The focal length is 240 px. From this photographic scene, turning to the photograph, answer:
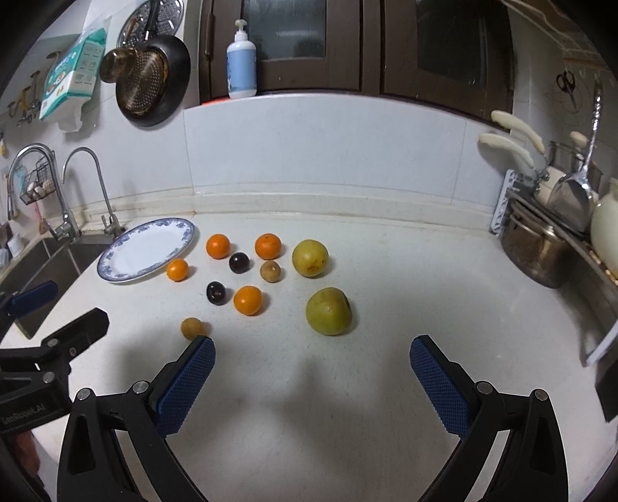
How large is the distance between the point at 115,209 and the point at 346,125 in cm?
66.4

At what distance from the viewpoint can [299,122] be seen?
395 mm

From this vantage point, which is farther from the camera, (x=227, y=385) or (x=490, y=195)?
(x=490, y=195)

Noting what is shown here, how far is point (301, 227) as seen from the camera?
44.8 cm

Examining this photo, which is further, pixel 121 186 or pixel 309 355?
pixel 121 186

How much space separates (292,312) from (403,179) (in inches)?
14.05

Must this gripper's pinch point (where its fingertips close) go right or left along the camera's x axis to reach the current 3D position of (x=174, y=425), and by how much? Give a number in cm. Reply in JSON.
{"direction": "left", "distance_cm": 5.1}

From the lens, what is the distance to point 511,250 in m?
0.367

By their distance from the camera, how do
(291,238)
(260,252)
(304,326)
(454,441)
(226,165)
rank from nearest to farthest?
(454,441), (304,326), (260,252), (291,238), (226,165)

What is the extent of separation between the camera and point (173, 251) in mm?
362

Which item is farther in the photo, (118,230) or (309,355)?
(118,230)

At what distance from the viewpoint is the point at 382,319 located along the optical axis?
268 mm

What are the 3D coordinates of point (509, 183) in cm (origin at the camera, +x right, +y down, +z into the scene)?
(43.3, -18.0, 36.7)

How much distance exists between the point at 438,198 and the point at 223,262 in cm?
45.1

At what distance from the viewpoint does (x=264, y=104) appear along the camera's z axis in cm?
37.5

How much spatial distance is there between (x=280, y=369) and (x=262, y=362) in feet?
0.064

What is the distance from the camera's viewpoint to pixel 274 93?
0.404 m

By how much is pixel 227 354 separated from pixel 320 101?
43.4 centimetres

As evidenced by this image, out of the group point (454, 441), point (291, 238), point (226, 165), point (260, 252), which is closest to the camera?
point (454, 441)

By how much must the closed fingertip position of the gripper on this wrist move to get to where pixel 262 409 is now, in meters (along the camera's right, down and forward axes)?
(-0.045, 0.090, 0.051)

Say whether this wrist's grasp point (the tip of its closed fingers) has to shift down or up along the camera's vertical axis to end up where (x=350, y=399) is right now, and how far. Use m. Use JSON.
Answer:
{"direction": "down", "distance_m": 0.085}

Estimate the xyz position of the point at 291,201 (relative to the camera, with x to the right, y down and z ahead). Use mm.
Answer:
(-43, -133, 481)

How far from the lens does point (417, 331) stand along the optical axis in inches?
9.94

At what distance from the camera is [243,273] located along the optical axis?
1.102 ft

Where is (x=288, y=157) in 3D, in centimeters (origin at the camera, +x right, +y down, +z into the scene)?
(-4.8, -21.6, 44.1)

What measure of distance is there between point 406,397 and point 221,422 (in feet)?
0.559

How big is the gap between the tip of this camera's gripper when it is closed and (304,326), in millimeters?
136
